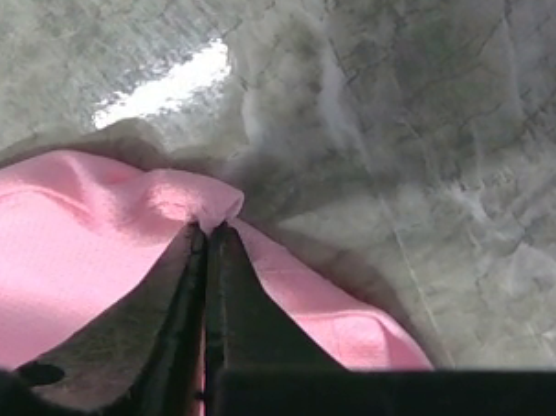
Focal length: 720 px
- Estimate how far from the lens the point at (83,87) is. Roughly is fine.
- 14 centimeters
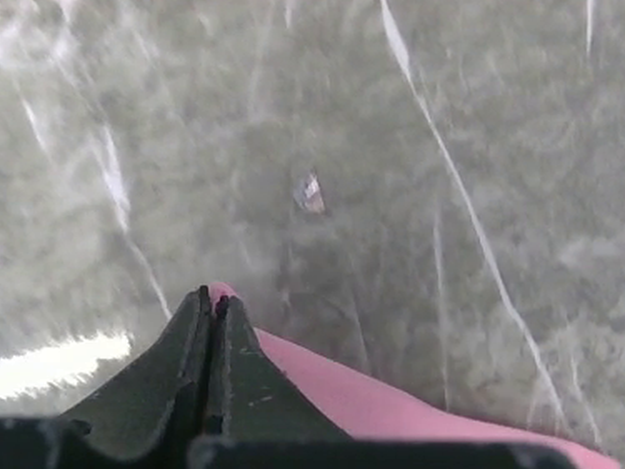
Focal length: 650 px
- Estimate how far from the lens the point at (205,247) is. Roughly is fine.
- 19 centimeters
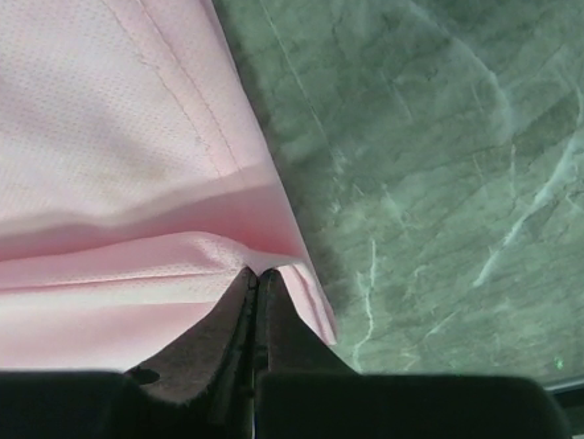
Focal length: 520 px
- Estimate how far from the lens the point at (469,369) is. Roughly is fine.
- 28 centimeters
